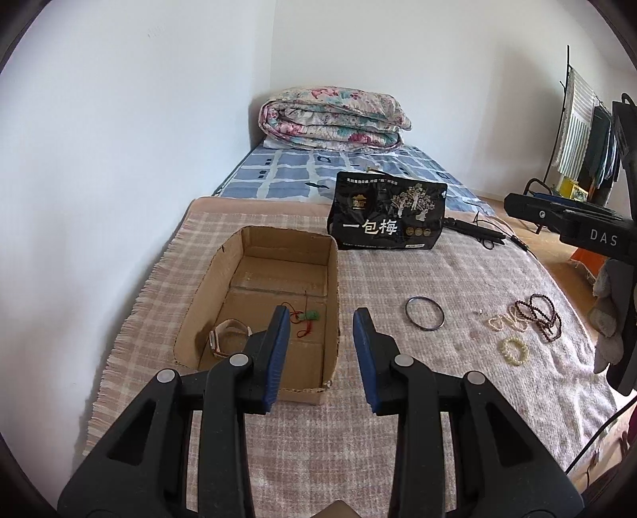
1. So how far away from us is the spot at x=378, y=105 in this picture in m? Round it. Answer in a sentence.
The range from the camera to the spot at x=378, y=105 is 0.98 m.
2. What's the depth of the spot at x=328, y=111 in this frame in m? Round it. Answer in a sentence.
The spot at x=328, y=111 has a depth from the camera of 1.02 m.
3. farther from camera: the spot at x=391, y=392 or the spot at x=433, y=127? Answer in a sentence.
Given the spot at x=391, y=392 and the spot at x=433, y=127, the farther one from the lens is the spot at x=433, y=127.
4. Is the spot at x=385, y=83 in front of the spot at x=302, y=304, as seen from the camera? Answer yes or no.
No
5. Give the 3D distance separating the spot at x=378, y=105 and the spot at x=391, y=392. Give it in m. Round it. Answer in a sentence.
Between the spot at x=378, y=105 and the spot at x=391, y=392, the distance is 1.19 m.
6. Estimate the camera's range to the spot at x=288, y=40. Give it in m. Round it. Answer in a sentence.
From the lens, the spot at x=288, y=40 is about 1.11 m away.
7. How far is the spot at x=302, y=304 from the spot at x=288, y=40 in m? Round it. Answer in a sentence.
The real-world distance between the spot at x=302, y=304 and the spot at x=288, y=40 is approximately 1.59 m.
